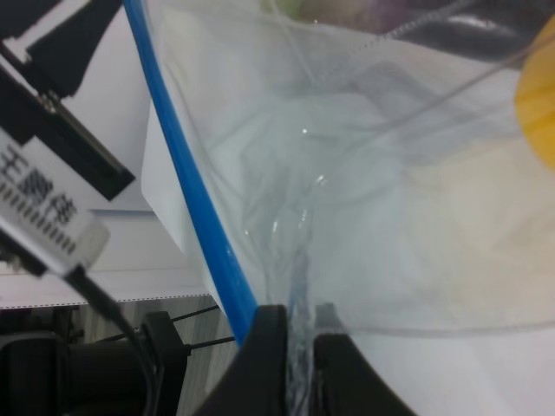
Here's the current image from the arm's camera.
Which is closer to where the photo was taken from, the spot at pixel [386, 230] or the spot at pixel [158, 191]?
the spot at pixel [386, 230]

Check: the spot at pixel [362, 51] nearer than 70cm to camera?
yes

How distant is the spot at pixel [494, 196] from the spot at pixel [158, 191]?
57.7cm

Say whether the spot at pixel [485, 111] sits closer to the lens than the spot at pixel [150, 160] does.
yes

Work out how far the spot at pixel [386, 230] is from the spot at pixel [150, 160].
56.5cm

